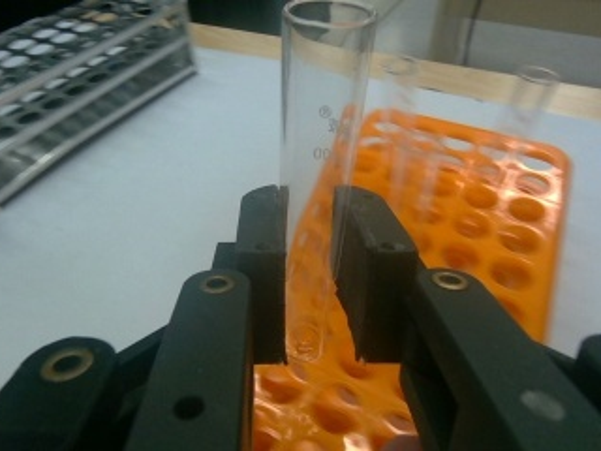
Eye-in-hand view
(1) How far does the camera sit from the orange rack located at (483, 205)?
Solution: 0.219 m
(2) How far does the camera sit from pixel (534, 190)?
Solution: 0.226 m
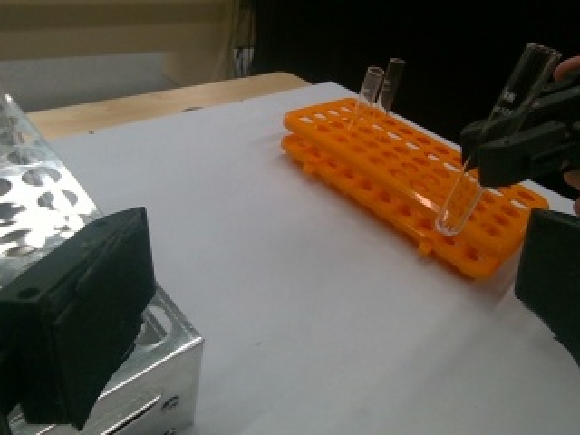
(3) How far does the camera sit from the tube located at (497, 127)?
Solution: 0.186 m
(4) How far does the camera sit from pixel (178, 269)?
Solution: 0.277 m
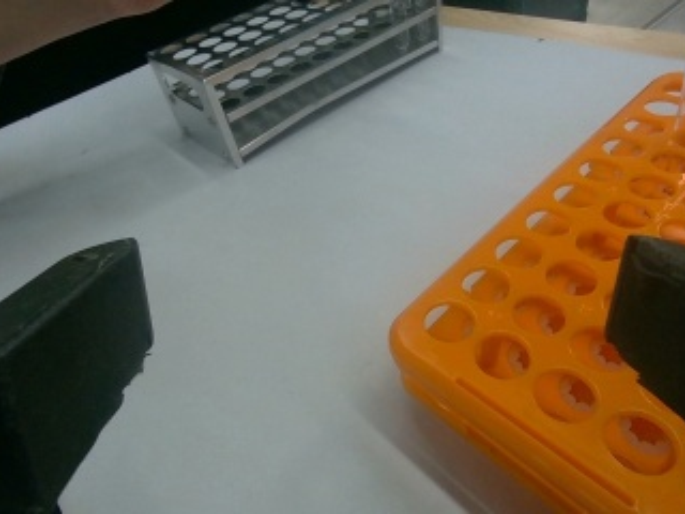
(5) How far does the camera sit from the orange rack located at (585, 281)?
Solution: 0.174 m
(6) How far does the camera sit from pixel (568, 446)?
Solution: 0.132 m
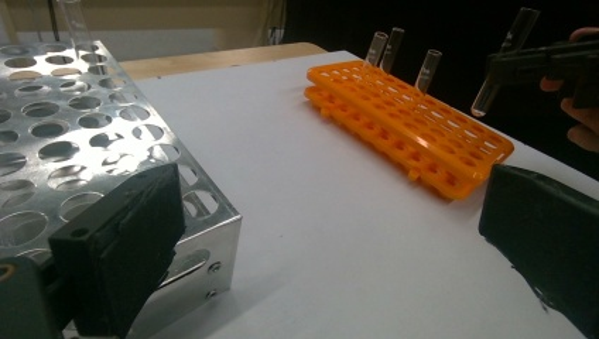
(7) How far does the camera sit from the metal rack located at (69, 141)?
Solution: 0.173 m
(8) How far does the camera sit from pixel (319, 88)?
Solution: 0.418 m
